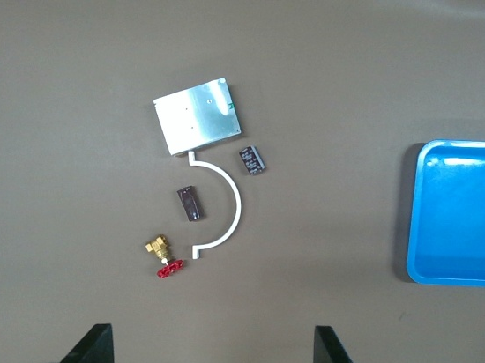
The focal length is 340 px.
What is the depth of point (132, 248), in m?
0.66
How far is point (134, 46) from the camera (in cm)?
61.3
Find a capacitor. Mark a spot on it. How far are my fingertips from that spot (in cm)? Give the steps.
Where the fingertips would meet: pixel (213, 344), depth ≈ 16.4 cm
Capacitor: pixel (251, 160), depth ≈ 61.5 cm
Forward = object depth - fingertip depth = 61.5 - 16.4 = 45.1 cm
Right of the fingertips ≈ 4.1 cm
Down from the fingertips ≈ -16.0 cm
Straight-line distance = sqrt(forward^2 + right^2 + down^2) = sqrt(45.1^2 + 4.1^2 + (-16.0)^2) = 48.0 cm
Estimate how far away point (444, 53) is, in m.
0.61
